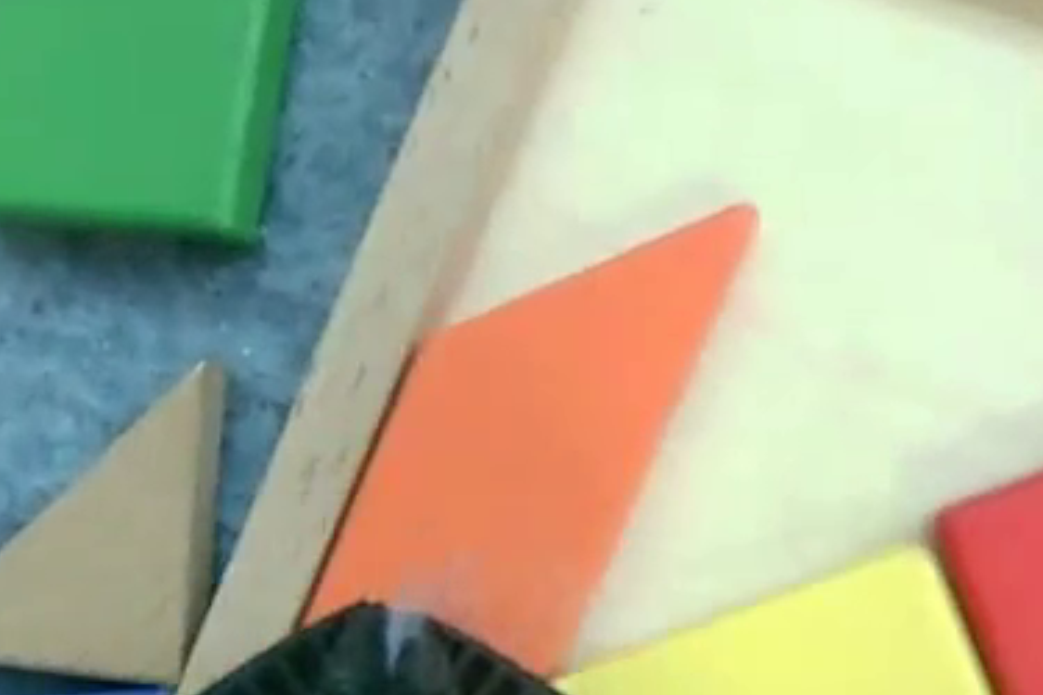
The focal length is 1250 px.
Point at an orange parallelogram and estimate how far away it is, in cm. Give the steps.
Location: (546, 437)
Edge pixels: (409, 363), (648, 468)
Span in the image = √((648 − 409)² + (468 − 363)²) = 261 px
Real span ≈ 2.6 cm
Distance from the camera = focal length × real span ÷ span in the image = 1250 × 2.6 ÷ 261 = 12.5 cm
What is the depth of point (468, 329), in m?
0.124
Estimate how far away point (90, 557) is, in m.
0.134
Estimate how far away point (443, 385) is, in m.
0.124
